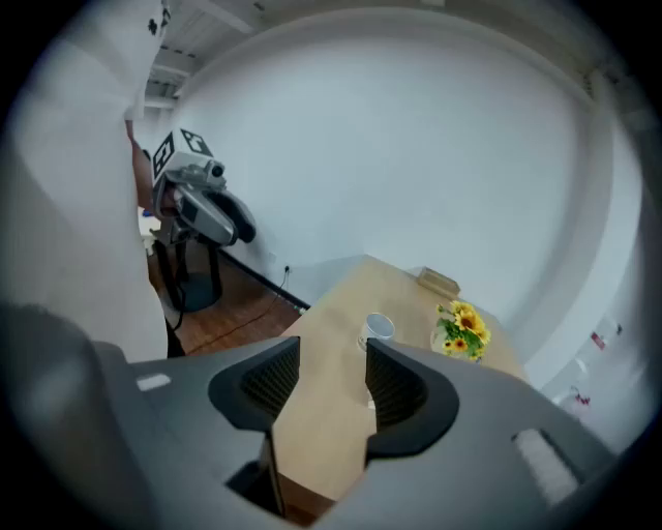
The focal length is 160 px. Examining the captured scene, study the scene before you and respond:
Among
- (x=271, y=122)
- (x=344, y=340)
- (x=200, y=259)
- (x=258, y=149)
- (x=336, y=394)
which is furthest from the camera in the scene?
(x=200, y=259)

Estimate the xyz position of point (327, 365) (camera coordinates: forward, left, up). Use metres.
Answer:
(0.307, 0.012, -0.226)

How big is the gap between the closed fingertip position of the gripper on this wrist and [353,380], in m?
0.276

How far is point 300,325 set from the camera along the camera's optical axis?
38.9cm

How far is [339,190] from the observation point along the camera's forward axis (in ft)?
3.144

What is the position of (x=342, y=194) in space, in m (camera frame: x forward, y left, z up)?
(0.957, -0.066, 0.447)

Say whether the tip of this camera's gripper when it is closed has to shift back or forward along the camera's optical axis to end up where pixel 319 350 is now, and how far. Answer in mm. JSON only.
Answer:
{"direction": "forward", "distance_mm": 231}

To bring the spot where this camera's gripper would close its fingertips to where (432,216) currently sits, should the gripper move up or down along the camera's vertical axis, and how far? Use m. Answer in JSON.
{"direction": "up", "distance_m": 0.312}

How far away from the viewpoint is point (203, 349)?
2.722 ft

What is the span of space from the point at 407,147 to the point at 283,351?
1028 millimetres

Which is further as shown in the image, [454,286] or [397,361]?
[454,286]

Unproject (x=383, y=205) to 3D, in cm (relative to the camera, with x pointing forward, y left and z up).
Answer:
(87.1, -30.0, 34.3)

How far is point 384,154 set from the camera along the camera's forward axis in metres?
0.768

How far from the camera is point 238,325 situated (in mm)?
1112

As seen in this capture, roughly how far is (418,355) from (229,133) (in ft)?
7.264

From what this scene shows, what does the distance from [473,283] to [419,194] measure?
0.619 metres

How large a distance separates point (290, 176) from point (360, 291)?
101.1 cm

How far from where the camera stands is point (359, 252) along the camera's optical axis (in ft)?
3.384

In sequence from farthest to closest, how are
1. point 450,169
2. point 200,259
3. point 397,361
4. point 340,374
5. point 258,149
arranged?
point 200,259
point 258,149
point 450,169
point 340,374
point 397,361

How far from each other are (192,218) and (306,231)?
105.5cm

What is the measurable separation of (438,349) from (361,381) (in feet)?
0.884

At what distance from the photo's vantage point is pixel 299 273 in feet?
4.417

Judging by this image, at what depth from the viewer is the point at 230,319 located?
1.132 meters

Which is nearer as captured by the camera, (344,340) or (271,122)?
(344,340)

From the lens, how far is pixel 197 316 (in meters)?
1.018

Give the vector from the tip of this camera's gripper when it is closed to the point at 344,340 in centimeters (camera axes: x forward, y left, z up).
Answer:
(27.7, -3.9, -14.8)

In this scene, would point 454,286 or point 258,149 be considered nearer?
point 454,286
